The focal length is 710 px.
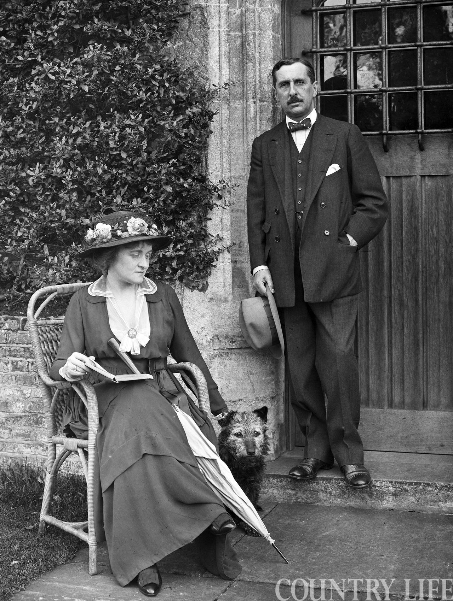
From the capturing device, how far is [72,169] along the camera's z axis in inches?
190

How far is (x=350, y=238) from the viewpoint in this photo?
4285mm

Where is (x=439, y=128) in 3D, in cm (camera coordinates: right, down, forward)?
(142, -116, 474)

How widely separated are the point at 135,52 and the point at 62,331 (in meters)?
2.05

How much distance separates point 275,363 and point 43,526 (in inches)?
73.3

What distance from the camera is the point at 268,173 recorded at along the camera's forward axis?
176 inches

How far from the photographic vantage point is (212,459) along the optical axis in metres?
3.60

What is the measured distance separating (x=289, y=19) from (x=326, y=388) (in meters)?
2.59

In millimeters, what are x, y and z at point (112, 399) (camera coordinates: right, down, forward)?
(-587, 508, 3639)

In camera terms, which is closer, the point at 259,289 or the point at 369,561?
the point at 369,561

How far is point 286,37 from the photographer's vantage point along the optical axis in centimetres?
496

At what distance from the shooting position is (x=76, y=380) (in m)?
3.53

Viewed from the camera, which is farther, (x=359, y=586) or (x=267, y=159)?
(x=267, y=159)

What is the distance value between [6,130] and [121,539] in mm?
2956

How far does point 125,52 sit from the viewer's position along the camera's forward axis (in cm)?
471

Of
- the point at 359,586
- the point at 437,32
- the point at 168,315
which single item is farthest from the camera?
the point at 437,32

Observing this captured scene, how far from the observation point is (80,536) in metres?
3.60

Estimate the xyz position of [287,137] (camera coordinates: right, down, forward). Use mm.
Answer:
(384, -1027, 4449)

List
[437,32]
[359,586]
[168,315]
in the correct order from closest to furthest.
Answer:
[359,586] → [168,315] → [437,32]

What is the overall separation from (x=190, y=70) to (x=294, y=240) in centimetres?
139

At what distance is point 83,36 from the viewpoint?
193 inches

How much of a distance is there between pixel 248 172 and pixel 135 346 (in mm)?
1703

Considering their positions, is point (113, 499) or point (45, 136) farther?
point (45, 136)
